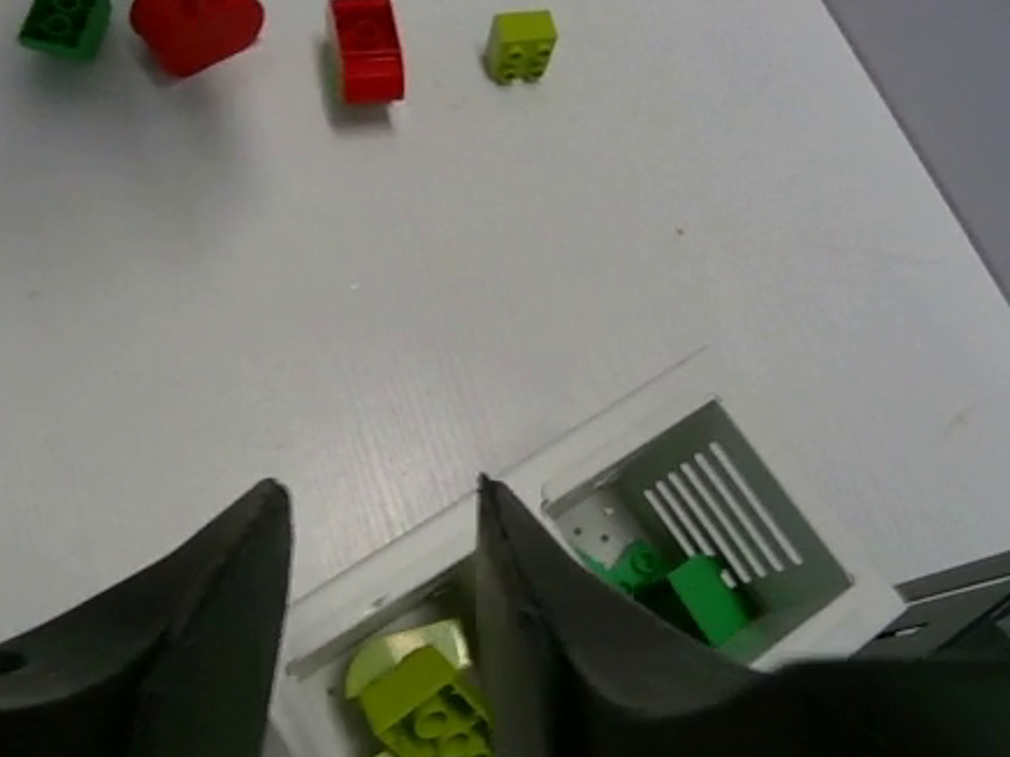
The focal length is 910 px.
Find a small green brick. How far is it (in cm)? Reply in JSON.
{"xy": [66, 22], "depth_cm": 46.6}
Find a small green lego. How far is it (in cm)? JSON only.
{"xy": [521, 45], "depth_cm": 48.9}
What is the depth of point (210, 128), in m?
0.476
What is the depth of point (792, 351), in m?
0.473
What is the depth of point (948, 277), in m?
0.504
